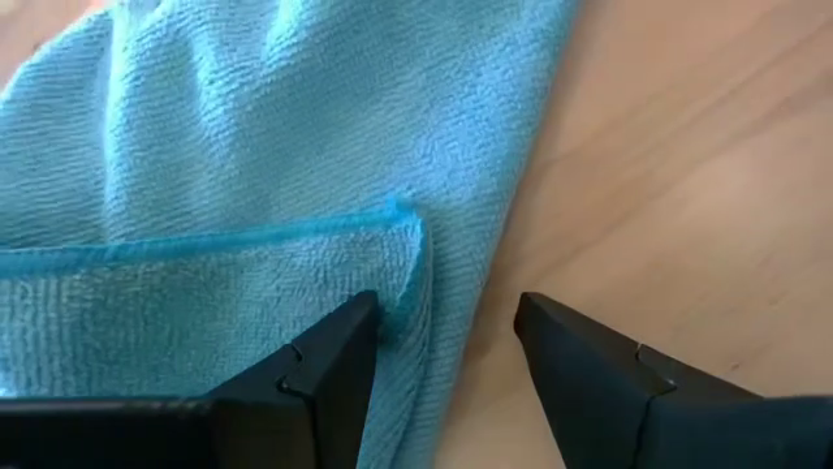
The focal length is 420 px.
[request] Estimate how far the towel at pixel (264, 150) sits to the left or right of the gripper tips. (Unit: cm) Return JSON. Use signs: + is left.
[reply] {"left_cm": 5.2}
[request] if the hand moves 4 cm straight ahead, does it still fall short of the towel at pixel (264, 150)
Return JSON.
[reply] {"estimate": false}
